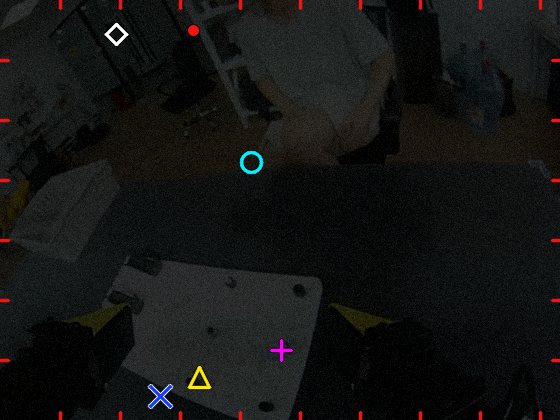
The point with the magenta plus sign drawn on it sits 222 millimeters from the camera.
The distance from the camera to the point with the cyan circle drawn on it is 1785 millimeters.
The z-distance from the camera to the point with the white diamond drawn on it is 2920 millimeters.
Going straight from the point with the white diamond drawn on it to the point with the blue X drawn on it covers 4672 millimeters.
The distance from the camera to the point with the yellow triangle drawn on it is 224 millimeters.
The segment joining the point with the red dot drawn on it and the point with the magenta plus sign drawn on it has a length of 3967 millimeters.
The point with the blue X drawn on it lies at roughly 217 millimeters from the camera.
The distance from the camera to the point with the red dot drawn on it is 2957 millimeters.
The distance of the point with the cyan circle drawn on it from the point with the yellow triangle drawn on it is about 1641 millimeters.
